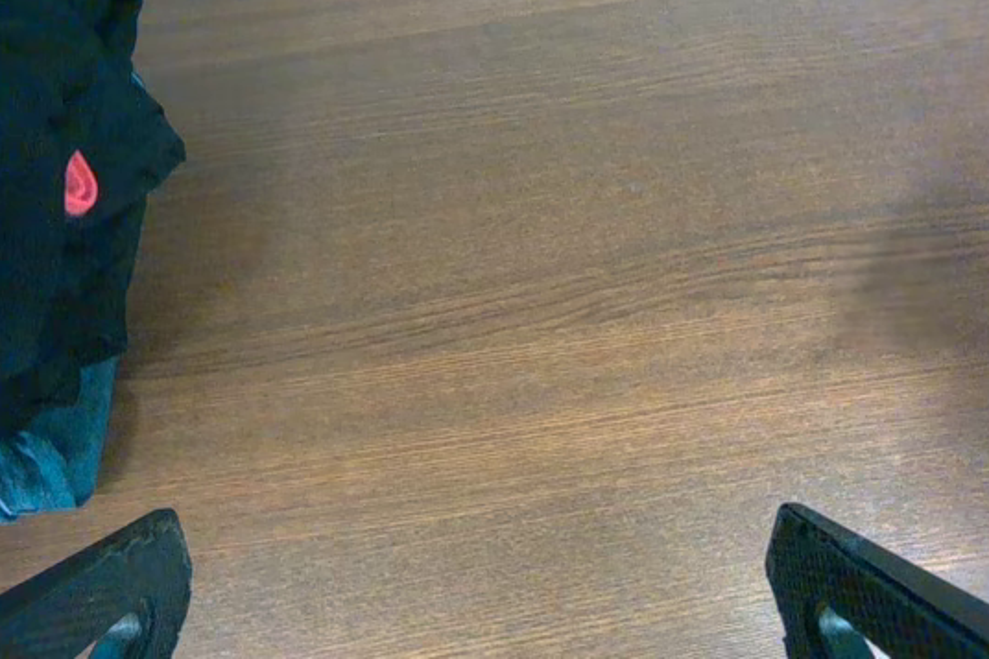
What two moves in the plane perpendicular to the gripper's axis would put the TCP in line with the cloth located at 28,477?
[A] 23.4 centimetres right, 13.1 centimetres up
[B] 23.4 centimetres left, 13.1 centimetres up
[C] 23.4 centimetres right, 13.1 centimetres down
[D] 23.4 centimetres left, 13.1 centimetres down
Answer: D
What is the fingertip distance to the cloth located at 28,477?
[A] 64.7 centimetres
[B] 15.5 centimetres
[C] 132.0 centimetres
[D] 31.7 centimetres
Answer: D
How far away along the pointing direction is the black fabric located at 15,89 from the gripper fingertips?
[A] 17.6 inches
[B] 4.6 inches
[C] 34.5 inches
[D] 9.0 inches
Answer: D
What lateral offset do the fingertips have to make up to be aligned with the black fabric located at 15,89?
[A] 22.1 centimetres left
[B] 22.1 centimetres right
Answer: A
